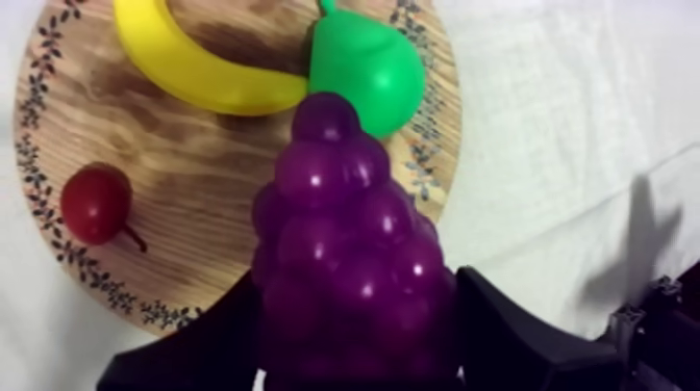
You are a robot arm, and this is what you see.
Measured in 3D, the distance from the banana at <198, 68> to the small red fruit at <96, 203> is 0.102 m.
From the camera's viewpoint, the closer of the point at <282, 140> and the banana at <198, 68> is the banana at <198, 68>.
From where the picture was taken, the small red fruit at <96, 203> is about 0.208 m away.
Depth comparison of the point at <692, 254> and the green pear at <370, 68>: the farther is the point at <692, 254>.
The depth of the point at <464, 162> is 0.290 m.
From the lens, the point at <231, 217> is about 0.269 m away.
